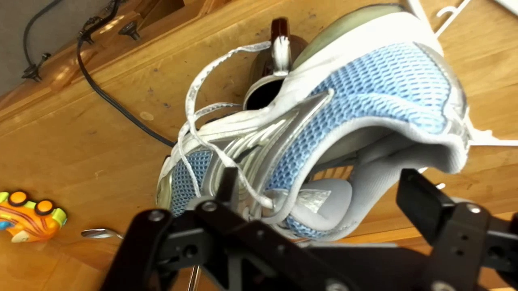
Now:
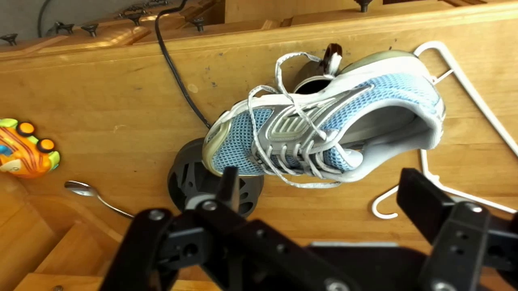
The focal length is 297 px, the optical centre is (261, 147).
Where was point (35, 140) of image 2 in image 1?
[33, 204]
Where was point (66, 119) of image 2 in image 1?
[48, 179]
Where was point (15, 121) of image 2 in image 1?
[5, 194]
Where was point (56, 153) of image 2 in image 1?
[58, 210]
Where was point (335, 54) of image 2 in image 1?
[278, 39]
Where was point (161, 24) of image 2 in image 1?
[103, 41]
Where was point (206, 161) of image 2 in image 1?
hidden
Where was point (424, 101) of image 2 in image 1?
[421, 110]
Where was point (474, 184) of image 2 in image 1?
out of view
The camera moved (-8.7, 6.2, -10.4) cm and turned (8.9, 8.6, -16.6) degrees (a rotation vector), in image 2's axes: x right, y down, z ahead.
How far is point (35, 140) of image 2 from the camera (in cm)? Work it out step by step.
Same point in image 1: (33, 204)
Lens distortion: small
Corrected for the turn = (33, 204) rotated by (-8.9, -8.6, 16.6) degrees = (-71, 177)
Parallax in x = -71 - 35 = -106 px
Pixels from centre = -71 - 261 = -332 px
Depth = (focal length · move right - pixels from centre · move ahead) / parallax = (297 · (-8.7) - (-332) · (-10.4)) / (-106) = (-2583.9 - 3452.8) / (-106) = -6036.7 / (-106) = 56.9 cm
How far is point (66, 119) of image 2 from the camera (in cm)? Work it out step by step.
Same point in image 1: (48, 179)
Lens distortion: small
Corrected for the turn = (48, 179) rotated by (-8.9, -8.6, 16.6) degrees = (-39, 154)
Parallax in x = -39 - 66 = -105 px
Pixels from centre = -39 - 261 = -300 px
Depth = (focal length · move right - pixels from centre · move ahead) / parallax = (297 · (-8.7) - (-300) · (-10.4)) / (-105) = (-2583.9 - 3120) / (-105) = -5703.9 / (-105) = 54.3 cm
